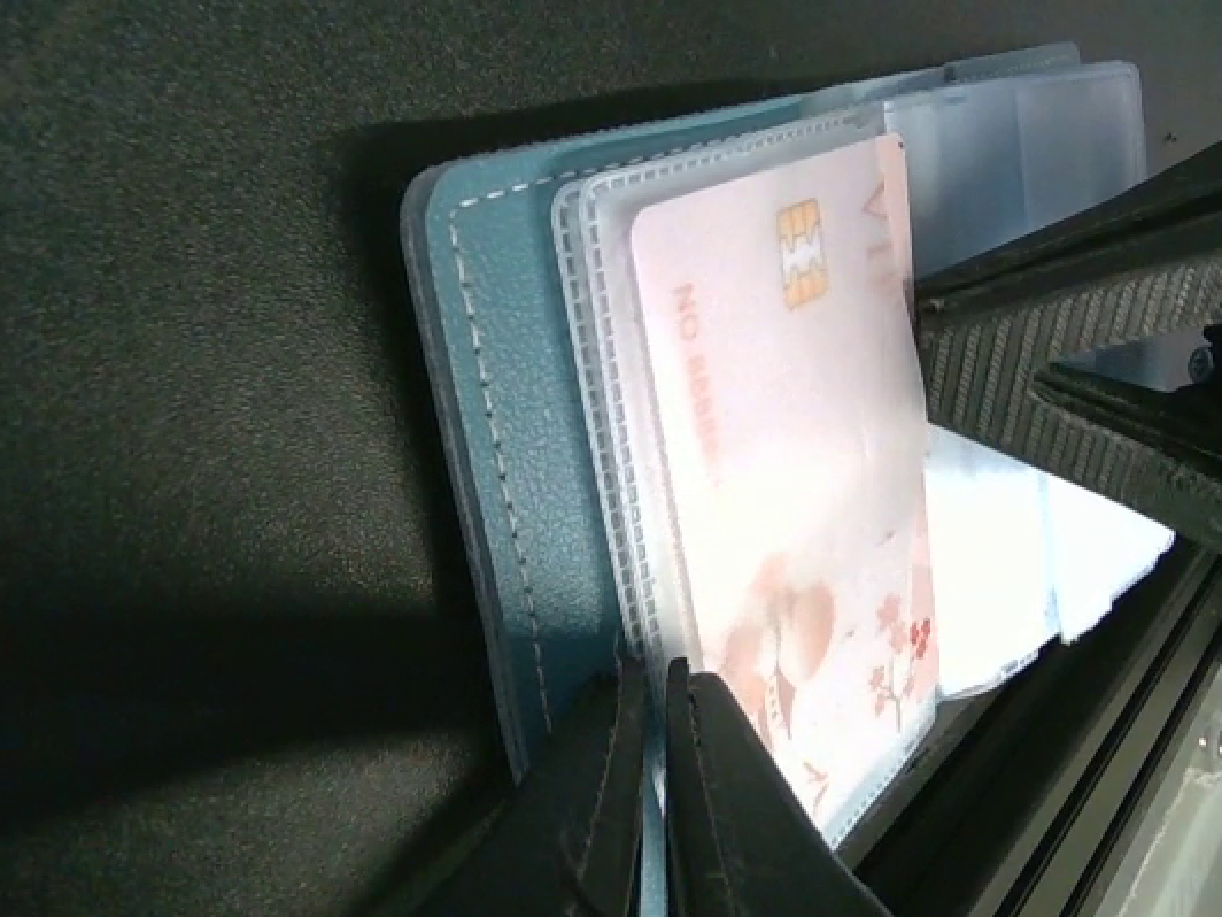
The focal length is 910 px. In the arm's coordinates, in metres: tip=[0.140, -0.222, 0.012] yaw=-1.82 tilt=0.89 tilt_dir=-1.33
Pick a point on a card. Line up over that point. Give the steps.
Card: at (775, 272)
Going straight down, the gripper lands at: (653, 718)
Offset right in the picture ≈ 0.016 m
Offset up in the picture ≈ 0.048 m
Picture right, in the arm's axes = (cos(yaw), sin(yaw)) = (cos(-1.82), sin(-1.82)) = (-0.247, -0.969)
Picture up, in the arm's axes = (-sin(yaw), cos(yaw)) = (0.969, -0.247)
Move = offset right · picture right + offset up · picture up = 0.016 · (-0.247, -0.969) + 0.048 · (0.969, -0.247) = (0.043, -0.027) m
Target = tip + move = (0.140, -0.222) + (0.043, -0.027) = (0.183, -0.249) m
Length of the move = √(0.043² + (-0.027)²) = 0.051 m
Lined up already (within 0.02 m)? 0.051 ≥ 0.02, so no
